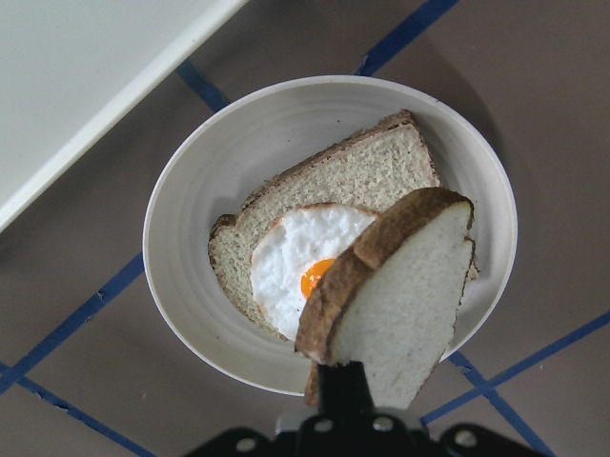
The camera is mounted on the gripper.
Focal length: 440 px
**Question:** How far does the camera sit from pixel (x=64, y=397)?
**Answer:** approx. 31.4 centimetres

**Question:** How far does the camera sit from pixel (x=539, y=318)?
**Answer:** approx. 29.8 centimetres

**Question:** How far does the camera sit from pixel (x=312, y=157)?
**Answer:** approx. 22.7 centimetres

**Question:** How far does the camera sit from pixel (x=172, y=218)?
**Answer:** approx. 22.9 centimetres

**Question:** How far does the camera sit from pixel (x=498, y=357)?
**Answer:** approx. 31.3 centimetres

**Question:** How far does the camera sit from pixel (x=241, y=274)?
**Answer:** approx. 25.1 centimetres

